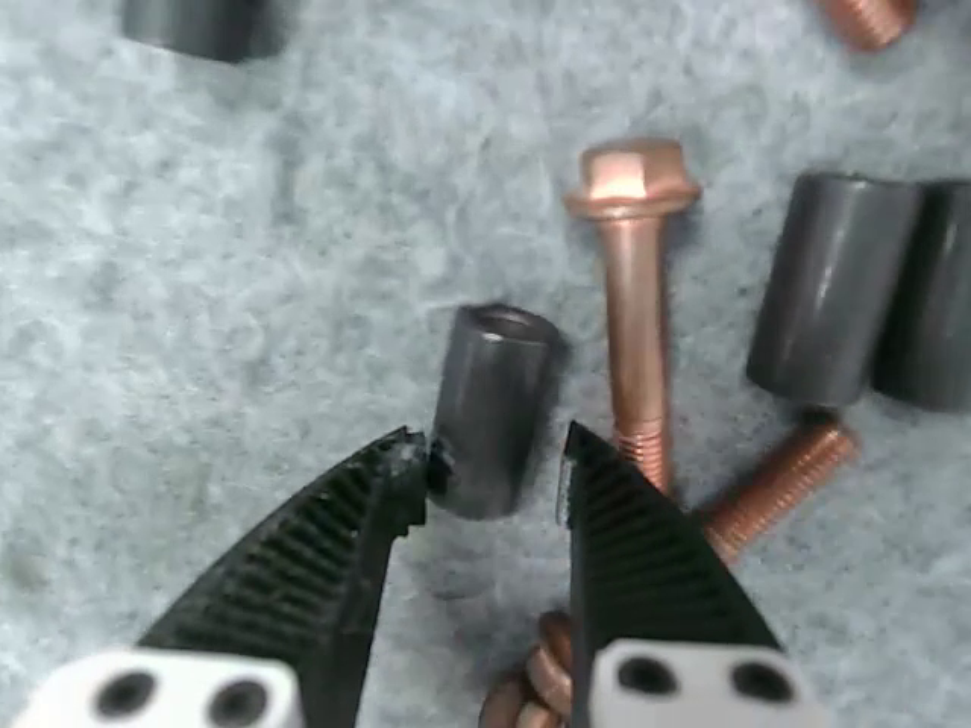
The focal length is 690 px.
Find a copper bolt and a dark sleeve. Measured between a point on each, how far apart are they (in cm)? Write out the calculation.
Copper bolt: at (630, 304), depth ≈ 11.2 cm
Dark sleeve: at (490, 399), depth ≈ 11.5 cm
Gap across the image ≈ 2.8 cm
Depth gap = 11.5 − 11.2 = 0.3 cm
Straight-line distance = √(gap across the image² + depth gap²) = √(2.8² + 0.3²) = 2.8 cm
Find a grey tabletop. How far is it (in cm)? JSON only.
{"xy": [181, 304], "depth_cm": 12.9}
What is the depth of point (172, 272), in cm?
12.6
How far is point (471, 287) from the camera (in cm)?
12.2
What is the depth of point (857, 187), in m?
0.10
